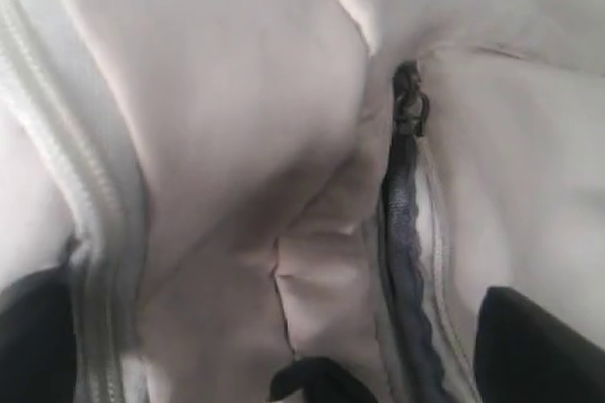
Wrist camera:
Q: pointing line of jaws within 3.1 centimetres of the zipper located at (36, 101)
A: no
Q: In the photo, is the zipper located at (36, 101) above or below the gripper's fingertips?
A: above
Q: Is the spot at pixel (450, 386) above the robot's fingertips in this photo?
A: no
